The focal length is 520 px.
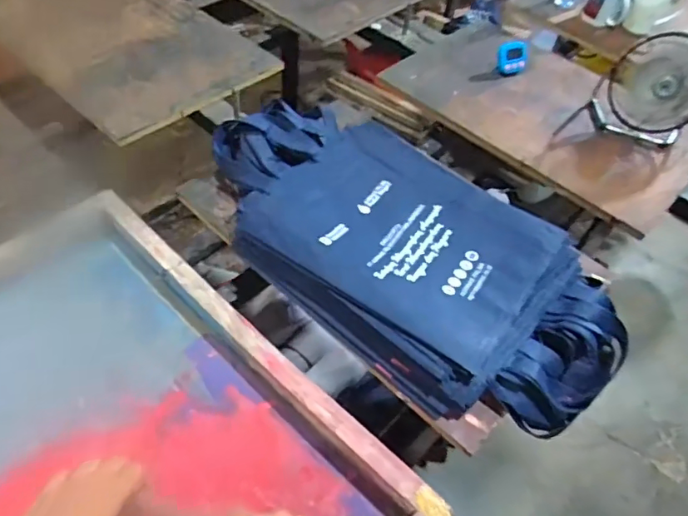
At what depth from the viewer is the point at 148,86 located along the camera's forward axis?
101.4cm

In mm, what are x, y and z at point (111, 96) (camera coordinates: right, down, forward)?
(-449, -312, 995)

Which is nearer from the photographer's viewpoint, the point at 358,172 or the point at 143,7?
the point at 358,172

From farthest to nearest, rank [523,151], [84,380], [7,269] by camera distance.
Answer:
1. [523,151]
2. [7,269]
3. [84,380]

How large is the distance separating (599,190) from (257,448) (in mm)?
789

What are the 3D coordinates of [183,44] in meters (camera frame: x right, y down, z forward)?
(-0.354, -0.469, 1.140)

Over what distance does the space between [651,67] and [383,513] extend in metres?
1.013

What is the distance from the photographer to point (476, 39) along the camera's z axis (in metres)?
1.211

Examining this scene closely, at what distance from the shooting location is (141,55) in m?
1.080

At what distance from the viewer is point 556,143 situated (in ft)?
3.363

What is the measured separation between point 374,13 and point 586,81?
0.522 m

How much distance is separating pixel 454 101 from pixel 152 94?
59.7 centimetres

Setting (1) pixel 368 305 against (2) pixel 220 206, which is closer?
(1) pixel 368 305

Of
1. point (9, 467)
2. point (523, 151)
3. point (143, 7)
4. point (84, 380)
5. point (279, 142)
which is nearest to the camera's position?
point (9, 467)

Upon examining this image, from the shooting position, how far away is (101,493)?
0.446 m

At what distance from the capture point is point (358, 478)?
592 mm

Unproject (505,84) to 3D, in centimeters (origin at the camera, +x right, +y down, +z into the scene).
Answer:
(34.1, -36.8, 111.9)

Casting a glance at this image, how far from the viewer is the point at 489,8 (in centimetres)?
227.8

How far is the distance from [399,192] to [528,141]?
0.342m

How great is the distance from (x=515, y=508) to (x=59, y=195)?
4.355 ft

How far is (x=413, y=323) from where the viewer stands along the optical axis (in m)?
0.707

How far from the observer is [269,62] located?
1.145 meters

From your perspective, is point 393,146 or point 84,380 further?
point 393,146
